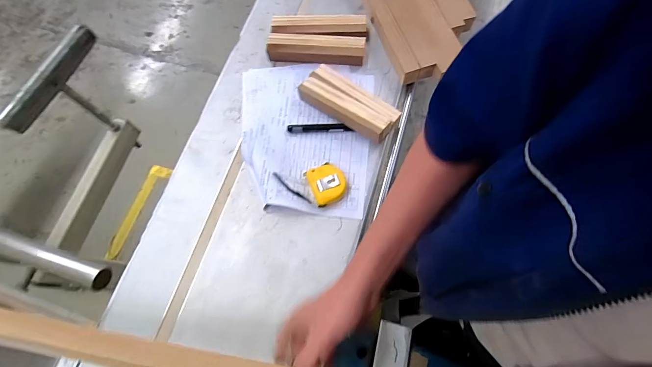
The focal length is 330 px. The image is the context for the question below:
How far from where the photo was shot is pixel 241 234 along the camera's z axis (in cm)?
57.4

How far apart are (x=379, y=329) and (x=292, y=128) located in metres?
0.381

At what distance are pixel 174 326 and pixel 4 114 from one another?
60.4cm

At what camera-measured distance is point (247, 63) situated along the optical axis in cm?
69.2

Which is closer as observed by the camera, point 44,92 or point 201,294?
point 201,294

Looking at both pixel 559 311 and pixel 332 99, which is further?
pixel 332 99

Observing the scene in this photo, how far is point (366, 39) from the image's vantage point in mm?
697

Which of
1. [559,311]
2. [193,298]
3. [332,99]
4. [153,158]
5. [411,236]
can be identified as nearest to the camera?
[559,311]

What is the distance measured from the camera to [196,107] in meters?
1.747

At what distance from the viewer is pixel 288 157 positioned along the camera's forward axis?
609 mm

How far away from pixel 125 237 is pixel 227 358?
127.8cm

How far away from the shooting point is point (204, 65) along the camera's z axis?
1698mm

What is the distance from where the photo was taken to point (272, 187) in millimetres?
566

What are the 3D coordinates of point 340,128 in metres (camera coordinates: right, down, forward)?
(0.028, -0.104, 0.626)

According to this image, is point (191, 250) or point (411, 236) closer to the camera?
point (411, 236)

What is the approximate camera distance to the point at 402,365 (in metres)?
0.494

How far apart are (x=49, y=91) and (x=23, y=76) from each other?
1449 mm

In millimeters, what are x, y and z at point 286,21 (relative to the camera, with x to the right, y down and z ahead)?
(-83, -336, 683)

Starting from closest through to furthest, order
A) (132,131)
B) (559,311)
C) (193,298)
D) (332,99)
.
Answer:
(559,311), (193,298), (332,99), (132,131)

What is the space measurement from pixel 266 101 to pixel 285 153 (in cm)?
12.7

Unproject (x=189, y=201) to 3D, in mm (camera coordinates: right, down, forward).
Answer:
(-244, 33, 590)

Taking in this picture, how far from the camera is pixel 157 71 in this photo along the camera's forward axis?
1.757 m

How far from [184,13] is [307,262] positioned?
74.19 inches
